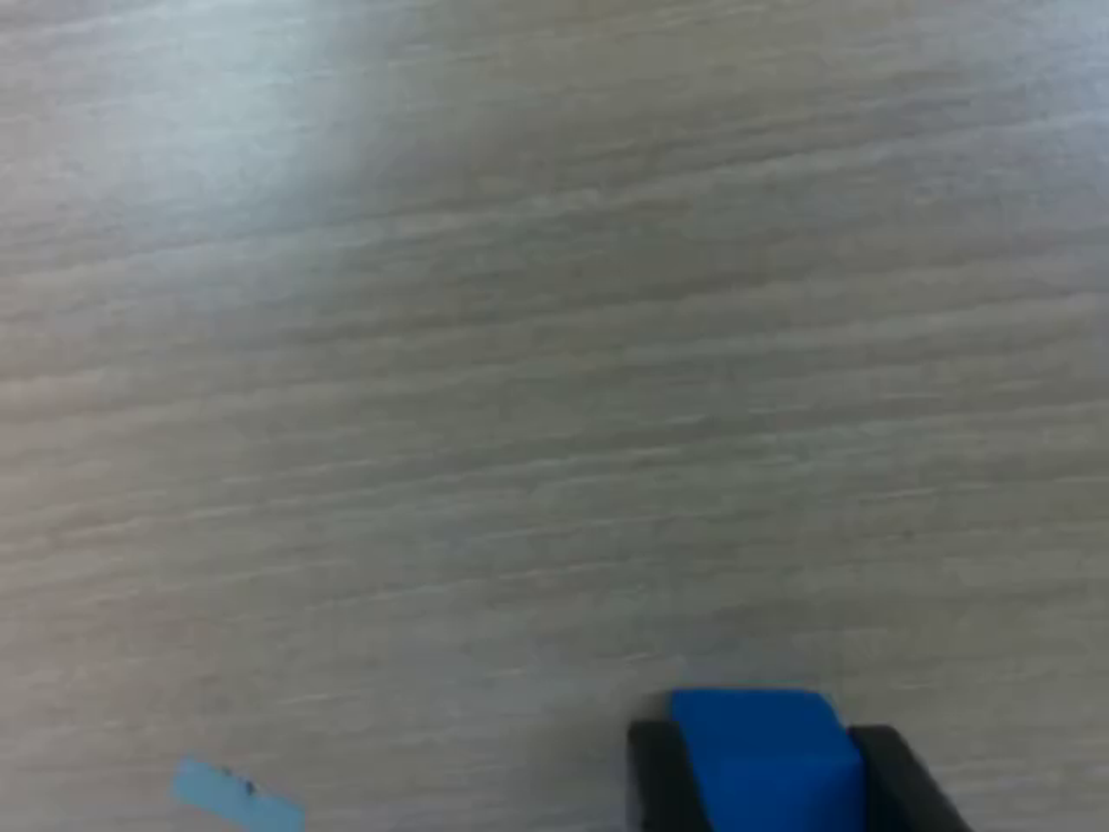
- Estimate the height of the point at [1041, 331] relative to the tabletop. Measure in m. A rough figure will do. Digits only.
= 0.00
